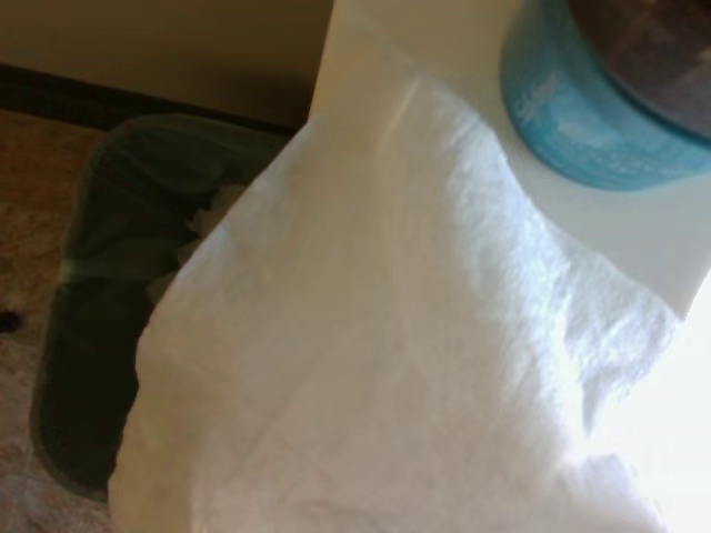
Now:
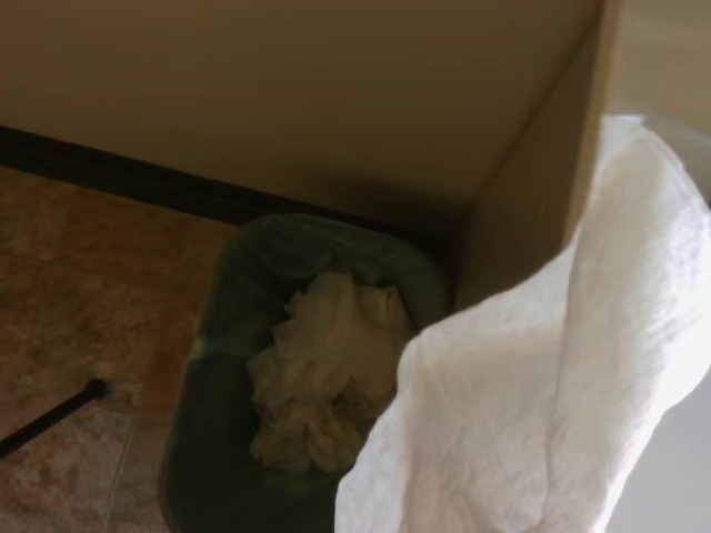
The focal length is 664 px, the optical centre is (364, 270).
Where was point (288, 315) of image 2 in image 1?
[196, 235]
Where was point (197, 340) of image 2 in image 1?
[63, 263]
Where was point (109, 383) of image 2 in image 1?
[21, 315]
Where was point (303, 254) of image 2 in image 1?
[192, 163]
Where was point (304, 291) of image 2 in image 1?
[207, 207]
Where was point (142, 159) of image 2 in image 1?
[31, 65]
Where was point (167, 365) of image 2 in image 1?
hidden
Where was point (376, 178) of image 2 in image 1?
[269, 71]
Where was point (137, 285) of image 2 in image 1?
[44, 210]
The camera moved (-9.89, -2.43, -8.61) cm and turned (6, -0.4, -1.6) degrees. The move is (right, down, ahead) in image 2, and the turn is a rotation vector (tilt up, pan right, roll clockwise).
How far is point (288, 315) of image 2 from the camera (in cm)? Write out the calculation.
Match in image 1: (196, 235)
Lens distortion: small
With the camera's turn undone = (196, 235) rotated by (-6, 0.4, 1.6) degrees = (201, 300)
Shift in x = 201 − 288 = -87 px
Pixels from centre = 201 − 364 = -163 px
Depth = (focal length × move right − pixels from centre × move ahead) ÷ shift = (664 × (-9.89) − (-163) × (-8.61)) ÷ (-87) = (-6566.96 − 1403.43) ÷ (-87) = -7970.39 ÷ (-87) = 91.6 cm
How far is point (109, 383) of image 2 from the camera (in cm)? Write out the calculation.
Match in image 1: (21, 315)
Lens distortion: small
With the camera's turn undone = (21, 315) rotated by (-6, 0.4, 1.6) degrees = (21, 376)
Shift in x = 21 − 109 = -88 px
Pixels from centre = 21 − 364 = -343 px
Depth = (focal length × move right − pixels from centre × move ahead) ÷ shift = (664 × (-9.89) − (-343) × (-8.61)) ÷ (-88) = (-6566.96 − 2953.23) ÷ (-88) = -9520.19 ÷ (-88) = 108.2 cm
